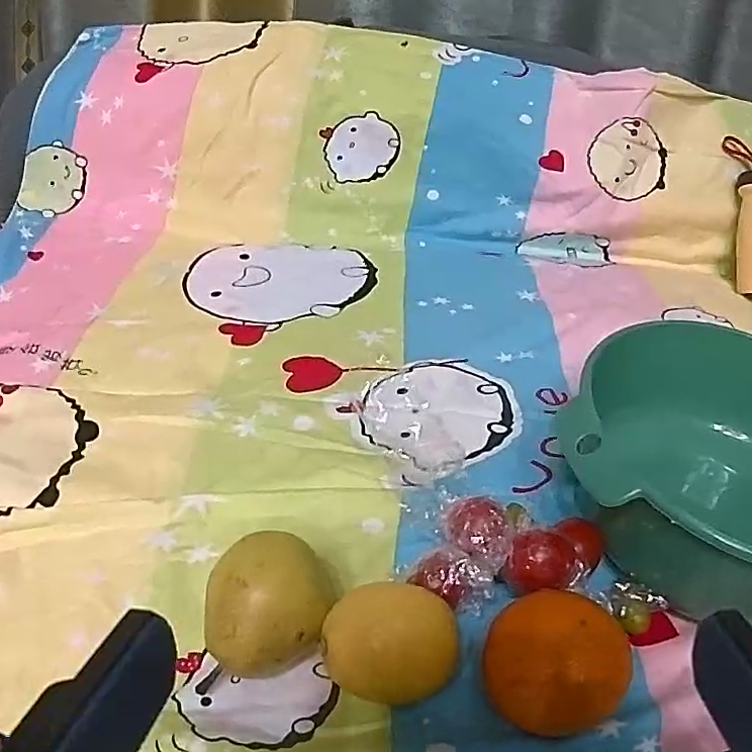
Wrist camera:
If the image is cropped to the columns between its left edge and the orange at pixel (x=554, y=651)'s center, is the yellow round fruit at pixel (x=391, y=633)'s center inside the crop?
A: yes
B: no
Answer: A
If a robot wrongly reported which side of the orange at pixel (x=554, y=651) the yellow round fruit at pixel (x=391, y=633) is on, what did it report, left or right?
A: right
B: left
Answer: A
